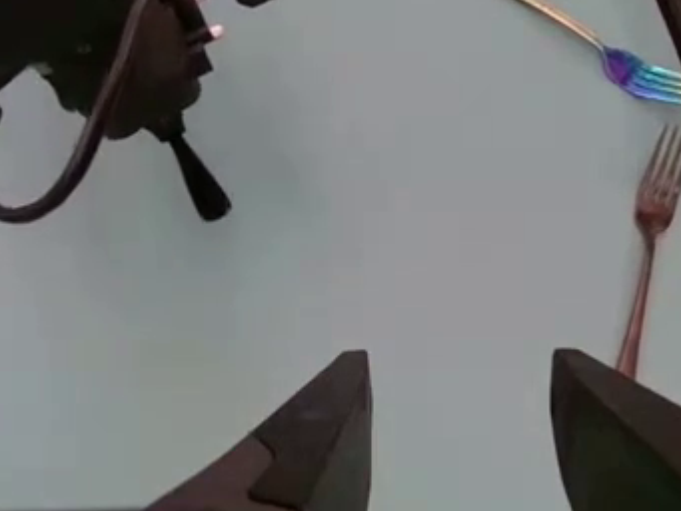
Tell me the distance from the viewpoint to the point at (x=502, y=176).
Around 0.411 metres
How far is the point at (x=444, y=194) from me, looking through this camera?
Around 0.411 metres
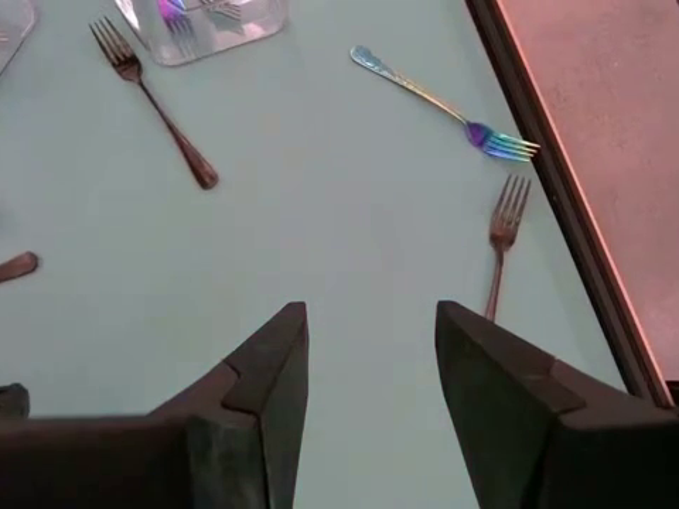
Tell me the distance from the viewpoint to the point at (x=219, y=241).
Around 0.410 metres
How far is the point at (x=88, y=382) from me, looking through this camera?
Around 0.374 metres
